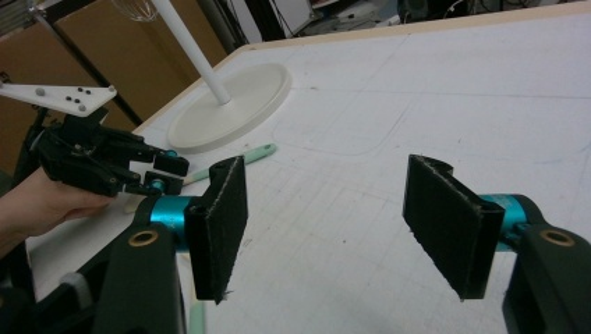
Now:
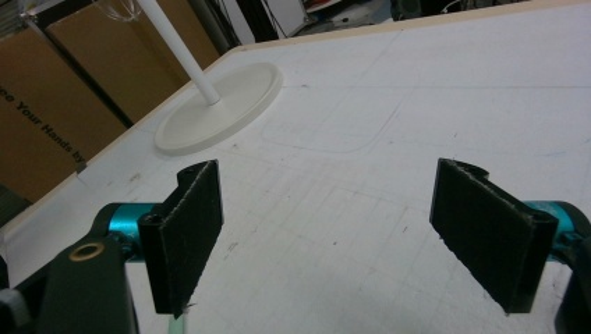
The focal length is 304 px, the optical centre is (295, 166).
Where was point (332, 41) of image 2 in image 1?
[340, 43]
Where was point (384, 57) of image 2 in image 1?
[391, 62]
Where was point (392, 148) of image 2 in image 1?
[399, 152]
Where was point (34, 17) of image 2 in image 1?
[42, 11]
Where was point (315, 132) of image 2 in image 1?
[325, 135]
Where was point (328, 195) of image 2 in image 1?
[337, 196]
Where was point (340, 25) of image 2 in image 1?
[346, 22]
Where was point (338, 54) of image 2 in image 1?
[346, 57]
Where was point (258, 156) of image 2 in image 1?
[270, 156]
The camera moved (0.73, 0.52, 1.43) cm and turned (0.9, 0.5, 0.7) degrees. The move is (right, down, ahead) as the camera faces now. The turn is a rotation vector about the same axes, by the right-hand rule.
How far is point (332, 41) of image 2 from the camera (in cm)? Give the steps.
Same point in image 1: (340, 43)
Lens distortion: small
With the camera's turn undone = (340, 43) rotated by (-0.9, -0.5, -0.7) degrees = (336, 48)
Shift in y = 48 - 41 = 7 px, too small to triangulate
Estimated depth ≈ 46.0 cm
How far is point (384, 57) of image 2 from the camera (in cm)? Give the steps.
Same point in image 1: (391, 62)
Lens distortion: small
With the camera's turn undone = (391, 62) rotated by (-0.9, -0.5, -0.7) degrees = (386, 66)
Shift in y = 66 - 57 = 9 px, too small to triangulate
Estimated depth ≈ 35.4 cm
